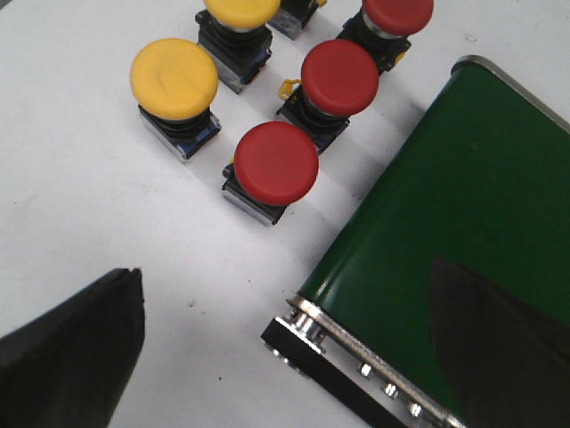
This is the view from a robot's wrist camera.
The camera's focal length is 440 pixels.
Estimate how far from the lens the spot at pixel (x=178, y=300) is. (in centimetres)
24.5
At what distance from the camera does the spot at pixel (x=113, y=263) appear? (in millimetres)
243
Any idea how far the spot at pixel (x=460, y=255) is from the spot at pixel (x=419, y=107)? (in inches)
5.0
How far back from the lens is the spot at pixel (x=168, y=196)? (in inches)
10.1
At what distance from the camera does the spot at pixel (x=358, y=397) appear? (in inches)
7.6
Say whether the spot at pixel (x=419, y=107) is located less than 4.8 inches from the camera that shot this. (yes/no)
no
